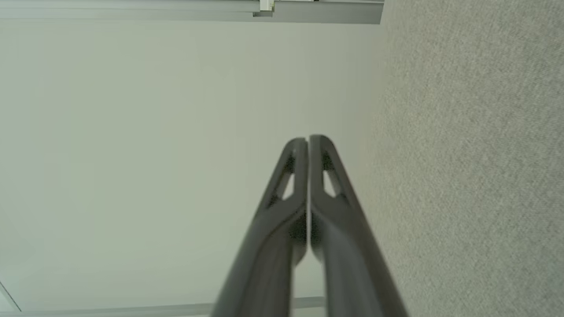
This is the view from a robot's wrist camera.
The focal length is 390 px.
Prompt: checking depth order, point x=561, y=54 or point x=381, y=110 nearer the camera? Reply in plain English.
Response: Between point x=561, y=54 and point x=381, y=110, the lens is nearest to point x=561, y=54.

Prompt: which one is more distant point x=203, y=81 or point x=376, y=158
Reply in plain English.
Response: Out of point x=203, y=81 and point x=376, y=158, the one further from the camera is point x=203, y=81.

Prompt: Find the distance between point x=440, y=265 and the camera. Reply in plain English.
Response: The distance between the lens and point x=440, y=265 is 26.6 cm.

Prompt: Could you work out the distance between point x=376, y=158 and point x=203, y=81? Reply in plain English.
Response: Point x=376, y=158 and point x=203, y=81 sit about 48.0 cm from each other.

Prompt: Which is nearer to us in this shot, point x=547, y=243 or point x=184, y=258? Reply in plain English.
Response: In this photo, of point x=547, y=243 and point x=184, y=258, the one closer to the camera is point x=547, y=243.

Prompt: how far point x=561, y=54 from point x=440, y=265
Reply in plain English.
Response: The estimated distance from point x=440, y=265 to point x=561, y=54 is 16.0 cm.

Prompt: distance point x=547, y=243 and point x=381, y=110
Reply in plain English.
Response: The Euclidean distance from point x=547, y=243 to point x=381, y=110 measures 22.6 cm.

